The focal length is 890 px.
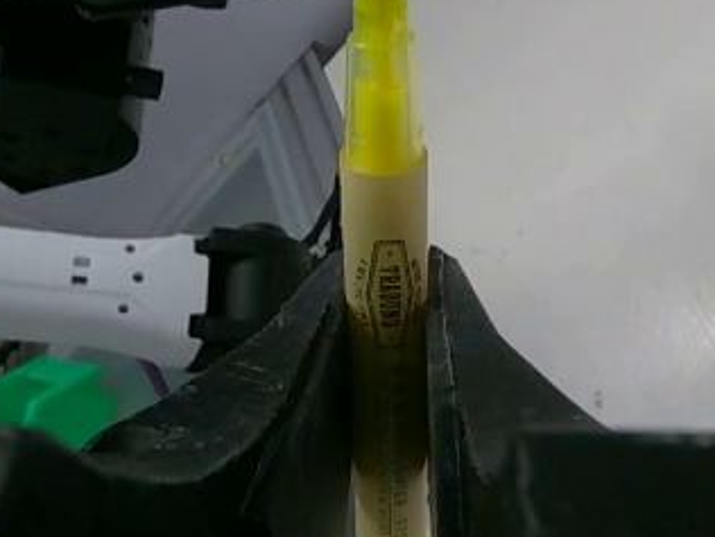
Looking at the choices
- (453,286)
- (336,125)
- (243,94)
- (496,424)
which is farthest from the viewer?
(243,94)

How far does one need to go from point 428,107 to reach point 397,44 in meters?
0.554

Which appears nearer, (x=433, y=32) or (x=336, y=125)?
(x=433, y=32)

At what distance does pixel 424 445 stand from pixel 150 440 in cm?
6.0

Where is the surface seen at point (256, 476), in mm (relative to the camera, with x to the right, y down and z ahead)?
(-7, 14, 65)

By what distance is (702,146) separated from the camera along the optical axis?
1.542 ft

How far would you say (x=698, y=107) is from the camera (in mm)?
478

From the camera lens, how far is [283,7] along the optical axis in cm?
73.9

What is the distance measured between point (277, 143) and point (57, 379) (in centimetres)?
30.4

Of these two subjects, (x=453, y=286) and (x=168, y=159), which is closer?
(x=453, y=286)

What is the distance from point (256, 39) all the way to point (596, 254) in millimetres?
384

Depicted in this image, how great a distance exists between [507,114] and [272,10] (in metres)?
0.255

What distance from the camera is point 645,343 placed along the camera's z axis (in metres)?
0.469

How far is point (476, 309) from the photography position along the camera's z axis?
0.390 ft

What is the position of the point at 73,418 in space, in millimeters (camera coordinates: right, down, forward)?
(-246, 128, 815)

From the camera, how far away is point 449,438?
8.2 cm

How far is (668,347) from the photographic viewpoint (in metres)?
0.459

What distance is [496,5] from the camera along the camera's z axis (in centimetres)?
61.9

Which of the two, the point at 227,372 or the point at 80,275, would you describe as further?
the point at 80,275

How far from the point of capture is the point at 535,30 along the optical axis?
0.586 metres

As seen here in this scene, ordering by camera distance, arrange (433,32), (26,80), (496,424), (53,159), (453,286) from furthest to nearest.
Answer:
(433,32) → (53,159) → (26,80) → (453,286) → (496,424)

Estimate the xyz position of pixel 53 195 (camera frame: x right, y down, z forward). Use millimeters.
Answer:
(-272, -67, 819)
